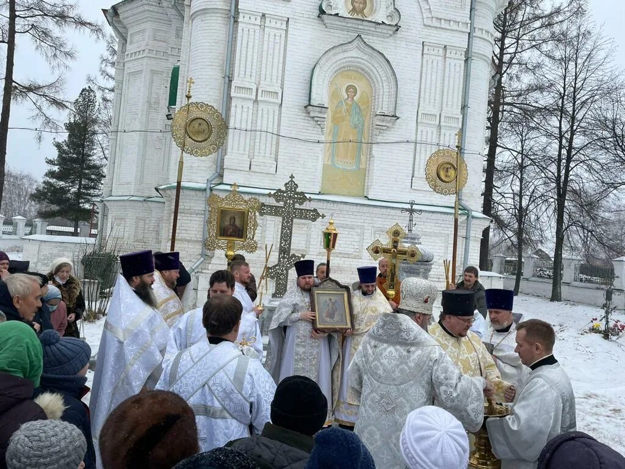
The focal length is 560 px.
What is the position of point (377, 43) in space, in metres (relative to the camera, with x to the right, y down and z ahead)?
(1.80, -5.27, 15.40)

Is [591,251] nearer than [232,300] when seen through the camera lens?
No

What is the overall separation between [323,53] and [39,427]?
14.3m

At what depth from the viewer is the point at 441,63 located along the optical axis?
618 inches

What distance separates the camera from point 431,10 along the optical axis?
15664 millimetres

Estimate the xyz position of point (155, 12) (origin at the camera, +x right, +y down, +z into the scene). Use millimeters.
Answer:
(-5117, -7223, 18141)

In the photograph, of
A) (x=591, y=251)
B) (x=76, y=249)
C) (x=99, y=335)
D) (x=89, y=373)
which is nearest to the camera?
(x=89, y=373)

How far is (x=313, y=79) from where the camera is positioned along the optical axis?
48.4 ft

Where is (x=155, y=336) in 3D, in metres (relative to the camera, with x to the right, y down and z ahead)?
(-1.18, 0.77, 4.20)

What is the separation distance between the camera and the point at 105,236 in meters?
18.5

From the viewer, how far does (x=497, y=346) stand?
174 inches

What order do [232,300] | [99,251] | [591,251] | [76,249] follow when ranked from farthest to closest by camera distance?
[591,251], [76,249], [99,251], [232,300]

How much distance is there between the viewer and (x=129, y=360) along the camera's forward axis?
4055 mm

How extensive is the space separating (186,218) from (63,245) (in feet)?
15.9

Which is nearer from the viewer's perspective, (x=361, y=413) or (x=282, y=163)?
(x=361, y=413)

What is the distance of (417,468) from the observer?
6.91 ft

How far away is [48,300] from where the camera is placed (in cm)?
559

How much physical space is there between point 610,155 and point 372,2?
35.9ft

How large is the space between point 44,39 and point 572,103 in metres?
18.3

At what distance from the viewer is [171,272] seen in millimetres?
5418

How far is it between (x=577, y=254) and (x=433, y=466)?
75.5 feet

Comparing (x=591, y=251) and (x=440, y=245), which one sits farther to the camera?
(x=591, y=251)

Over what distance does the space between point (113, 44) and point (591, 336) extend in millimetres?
25392
